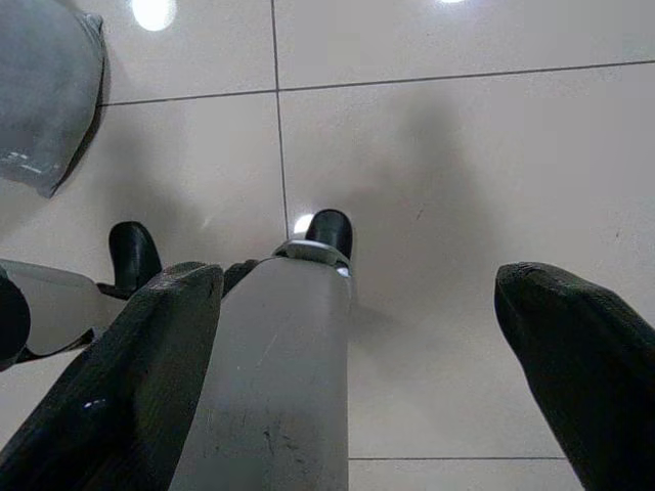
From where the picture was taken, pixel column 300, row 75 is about 58 cm away.
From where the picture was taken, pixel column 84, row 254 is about 64 cm away.
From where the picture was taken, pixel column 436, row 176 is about 60 cm away.
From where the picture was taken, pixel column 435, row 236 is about 61 cm away.
